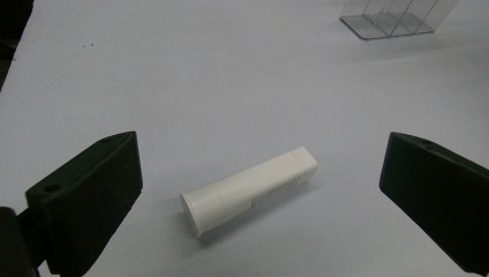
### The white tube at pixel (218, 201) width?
About 2.2 cm, judging by the image.

